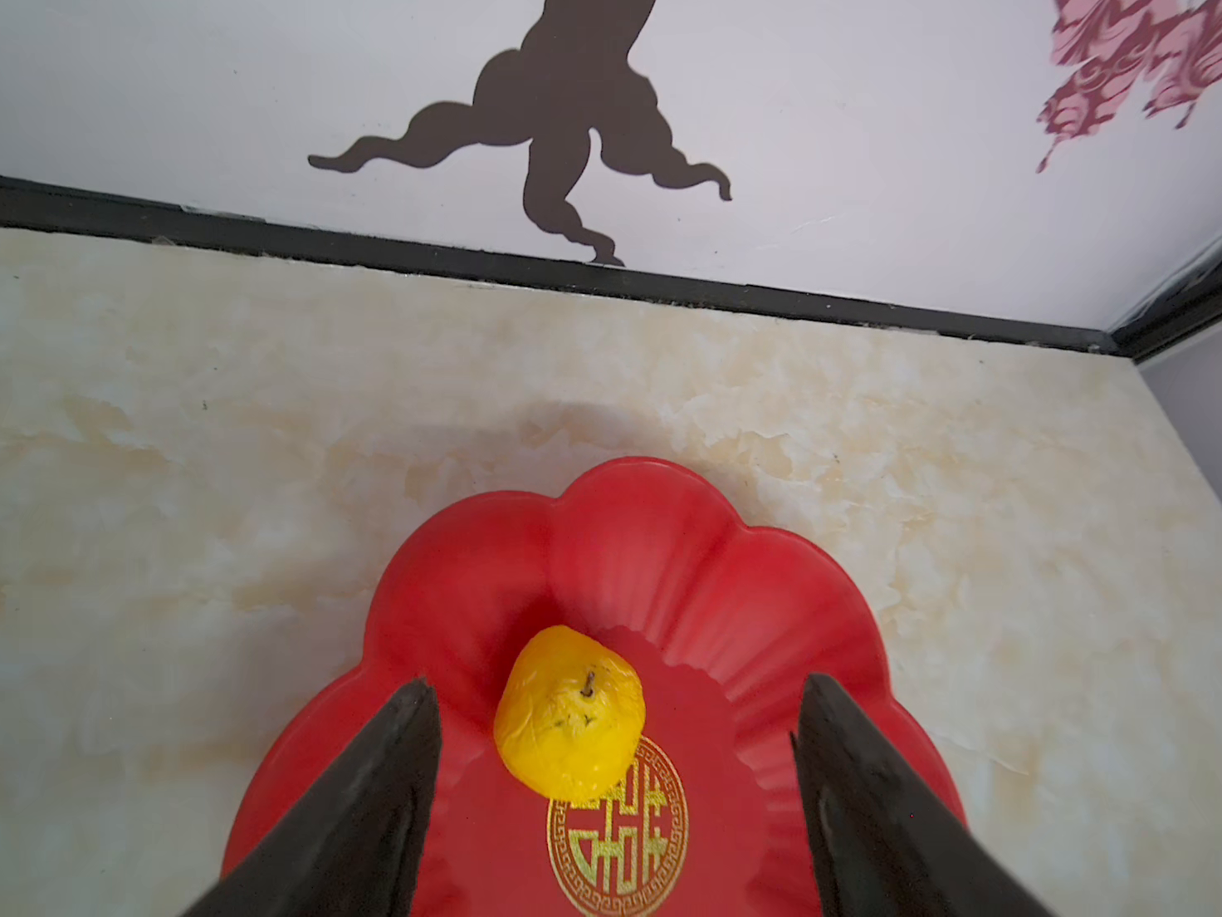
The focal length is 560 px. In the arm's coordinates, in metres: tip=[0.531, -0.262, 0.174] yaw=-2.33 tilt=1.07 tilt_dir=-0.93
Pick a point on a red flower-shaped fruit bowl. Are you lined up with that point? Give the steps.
Red flower-shaped fruit bowl: pixel (722, 603)
Where the gripper would land if lowered straight down: (502, 753)
Error right in the image ≈ 0.097 m
Error up in the image ≈ 0.058 m
Image right, in the arm's axes = (cos(yaw), sin(yaw)) = (cos(-2.33), sin(-2.33)) = (-0.688, -0.725)
Image up, in the arm's axes = (-sin(yaw), cos(yaw)) = (0.725, -0.688)
Move = error right × image right + error up × image up = 0.097 × (-0.688, -0.725) + 0.058 × (0.725, -0.688) = (-0.025, -0.110) m
Goal = tip + move = (0.531, -0.262) + (-0.025, -0.110) = (0.506, -0.372) m
Distance to move = √((-0.025)² + (-0.110)²) = 0.113 m
Lined up (within 0.02 m)? 0.113 ≥ 0.02, so no
